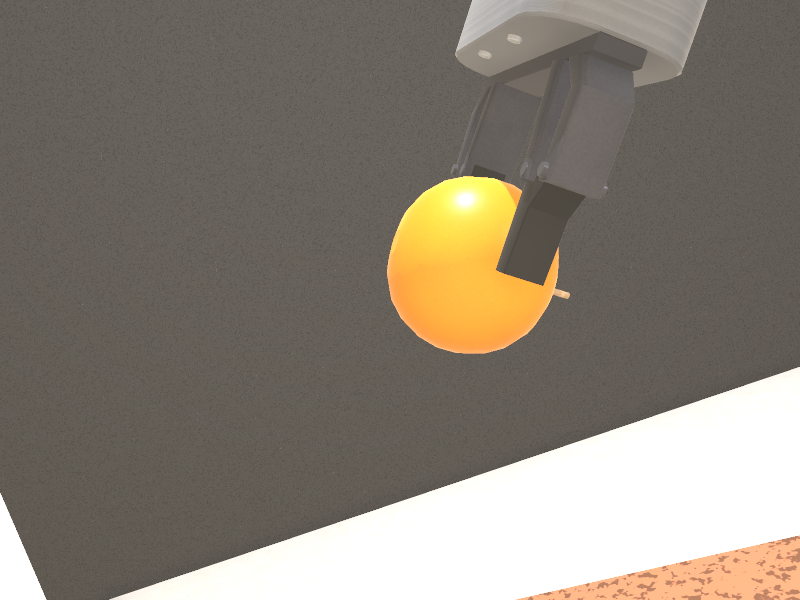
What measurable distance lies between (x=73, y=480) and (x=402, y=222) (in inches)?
99.72

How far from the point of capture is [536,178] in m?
0.231

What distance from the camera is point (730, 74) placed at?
2.490 meters

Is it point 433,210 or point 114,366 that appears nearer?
point 433,210

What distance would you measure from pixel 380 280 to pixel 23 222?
3.712ft

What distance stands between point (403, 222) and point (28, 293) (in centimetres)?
241.0

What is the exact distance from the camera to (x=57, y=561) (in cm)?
251.0

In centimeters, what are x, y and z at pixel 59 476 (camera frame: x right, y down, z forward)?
(-112.0, 58.1, 246.8)

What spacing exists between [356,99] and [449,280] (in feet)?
7.328

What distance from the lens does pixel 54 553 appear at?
2.505 metres

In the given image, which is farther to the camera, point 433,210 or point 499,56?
point 499,56

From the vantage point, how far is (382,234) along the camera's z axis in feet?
8.053

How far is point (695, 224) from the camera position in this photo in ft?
8.382

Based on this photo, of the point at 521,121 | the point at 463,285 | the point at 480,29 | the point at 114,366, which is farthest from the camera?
the point at 114,366

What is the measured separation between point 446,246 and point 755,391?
2658 mm

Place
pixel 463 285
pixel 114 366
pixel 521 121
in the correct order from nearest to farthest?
pixel 463 285, pixel 521 121, pixel 114 366

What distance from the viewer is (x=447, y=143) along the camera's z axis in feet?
7.977

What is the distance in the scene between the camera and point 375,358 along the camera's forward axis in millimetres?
2514

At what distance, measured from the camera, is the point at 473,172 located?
0.302 metres

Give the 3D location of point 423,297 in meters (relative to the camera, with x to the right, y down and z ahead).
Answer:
(0.008, -0.001, 0.251)

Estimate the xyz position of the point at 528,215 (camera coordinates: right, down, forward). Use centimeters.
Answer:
(4.0, -2.6, 23.1)

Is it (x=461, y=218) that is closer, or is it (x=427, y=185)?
(x=461, y=218)

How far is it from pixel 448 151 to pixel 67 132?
1189 mm
